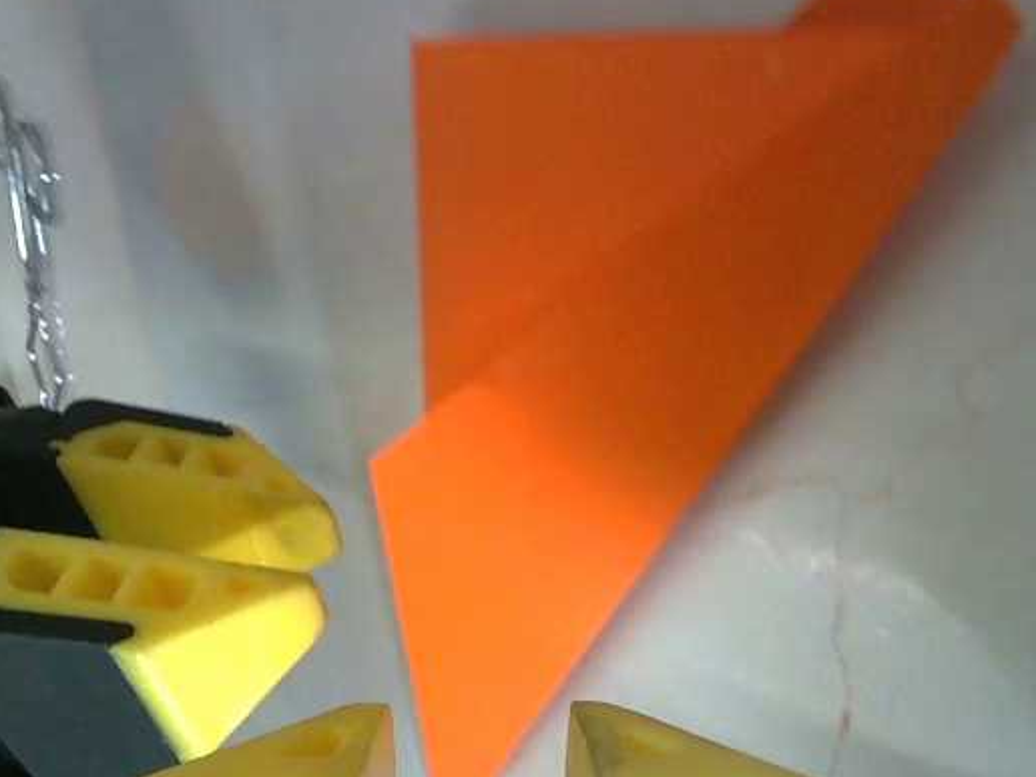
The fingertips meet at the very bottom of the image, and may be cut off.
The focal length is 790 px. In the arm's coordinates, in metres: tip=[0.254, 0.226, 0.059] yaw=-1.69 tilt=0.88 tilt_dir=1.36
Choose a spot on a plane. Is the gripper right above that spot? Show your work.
Plane: pixel (595, 482)
Going straight down, the gripper lands at: (718, 602)
Error right in the picture ≈ -0.025 m
Error up in the picture ≈ 0.011 m
Picture right, in the arm's axes = (cos(yaw), sin(yaw)) = (cos(-1.69), sin(-1.69)) = (-0.119, -0.993)
Picture up, in the arm's axes = (-sin(yaw), cos(yaw)) = (0.993, -0.119)
Move = error right × picture right + error up × picture up = -0.025 × (-0.119, -0.993) + 0.011 × (0.993, -0.119) = (0.014, 0.024) m
Target = tip + move = (0.254, 0.226) + (0.014, 0.024) = (0.268, 0.250) m
Distance to move = √(0.014² + 0.024²) = 0.028 m
Lined up (within 0.02 m)? 0.028 ≥ 0.02, so no
